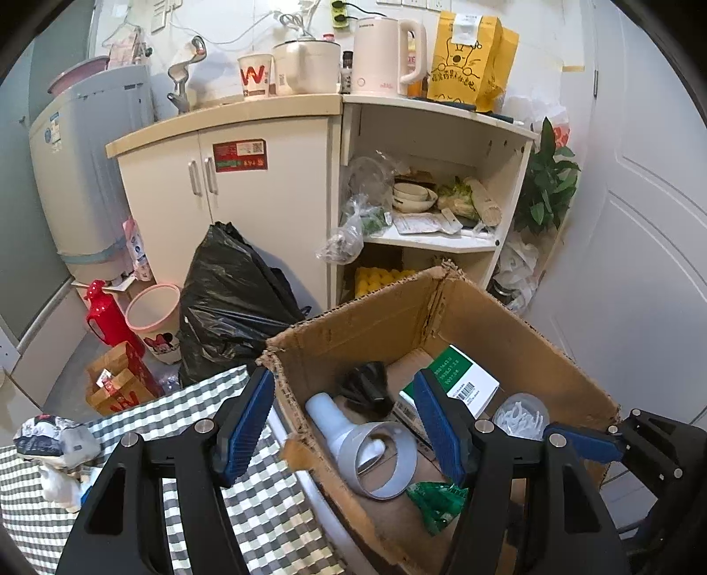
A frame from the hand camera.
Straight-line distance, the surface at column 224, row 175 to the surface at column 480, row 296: 64 cm.
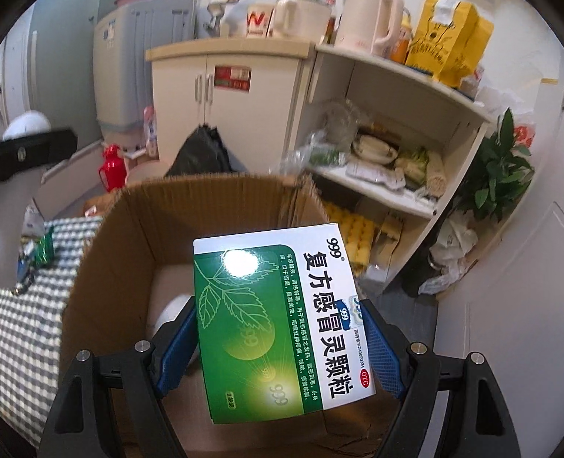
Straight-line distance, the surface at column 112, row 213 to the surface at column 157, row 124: 91 cm.
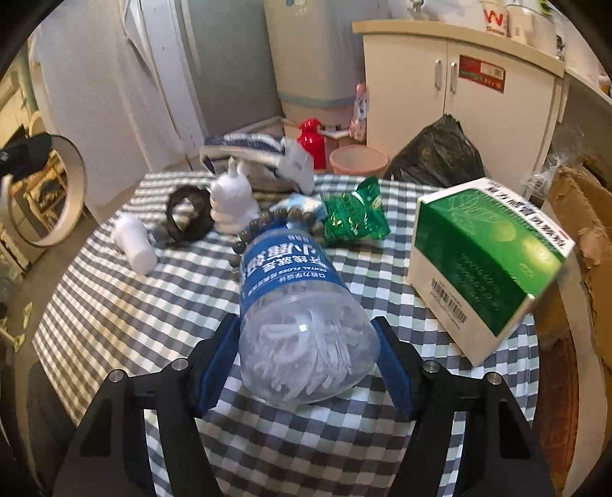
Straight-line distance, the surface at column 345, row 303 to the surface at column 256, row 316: 4 cm.
